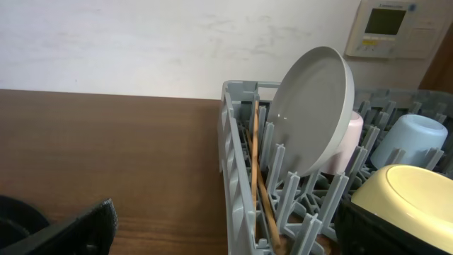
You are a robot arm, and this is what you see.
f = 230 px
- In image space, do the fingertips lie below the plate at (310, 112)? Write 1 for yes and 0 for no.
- 1.
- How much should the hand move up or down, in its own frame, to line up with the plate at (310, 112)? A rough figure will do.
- 4 centimeters down.
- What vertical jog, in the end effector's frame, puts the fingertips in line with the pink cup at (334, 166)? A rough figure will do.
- 12 centimeters down.
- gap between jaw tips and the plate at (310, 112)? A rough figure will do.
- 26 centimeters.
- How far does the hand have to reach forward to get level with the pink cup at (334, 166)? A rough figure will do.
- 21 centimeters.
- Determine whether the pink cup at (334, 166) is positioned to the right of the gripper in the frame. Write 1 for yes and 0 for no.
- 1
